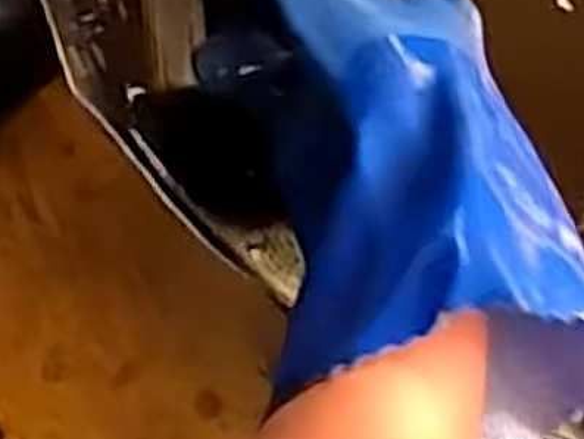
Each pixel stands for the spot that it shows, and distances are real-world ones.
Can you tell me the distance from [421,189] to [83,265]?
0.476 meters

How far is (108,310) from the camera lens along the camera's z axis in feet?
2.490

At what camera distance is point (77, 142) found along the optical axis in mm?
781

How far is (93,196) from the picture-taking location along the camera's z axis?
774 mm

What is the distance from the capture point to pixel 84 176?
30.59 inches

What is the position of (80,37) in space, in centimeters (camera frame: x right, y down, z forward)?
(-7.8, -6.8, 43.6)

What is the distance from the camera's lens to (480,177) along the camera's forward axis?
316 millimetres

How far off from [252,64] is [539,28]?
131mm

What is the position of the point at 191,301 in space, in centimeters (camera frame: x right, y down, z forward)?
(-6.4, 5.2, 75.0)

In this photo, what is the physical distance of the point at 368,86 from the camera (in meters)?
0.356

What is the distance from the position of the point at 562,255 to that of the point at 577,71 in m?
0.182

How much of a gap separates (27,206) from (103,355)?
114 millimetres

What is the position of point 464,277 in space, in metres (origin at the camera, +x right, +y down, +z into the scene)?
(0.045, 0.015, 0.296)

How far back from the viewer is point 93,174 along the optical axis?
30.59 inches

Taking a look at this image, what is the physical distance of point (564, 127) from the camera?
46.9cm

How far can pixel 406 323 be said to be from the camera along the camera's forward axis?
0.987ft
